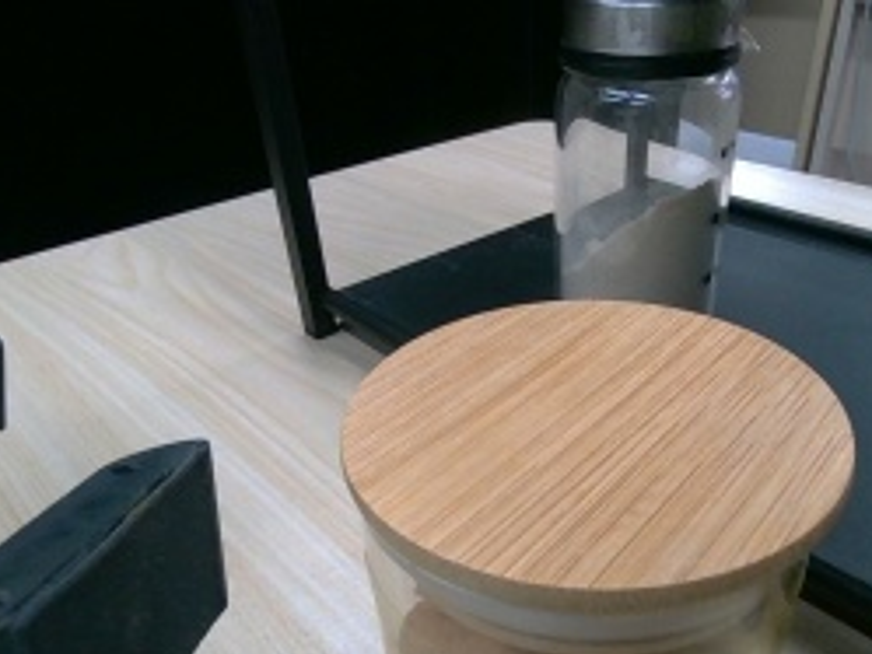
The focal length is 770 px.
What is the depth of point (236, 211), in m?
0.44
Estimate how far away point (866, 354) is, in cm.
25.5
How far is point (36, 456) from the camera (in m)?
0.24
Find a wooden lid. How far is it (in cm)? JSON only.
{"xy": [597, 445], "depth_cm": 9.7}
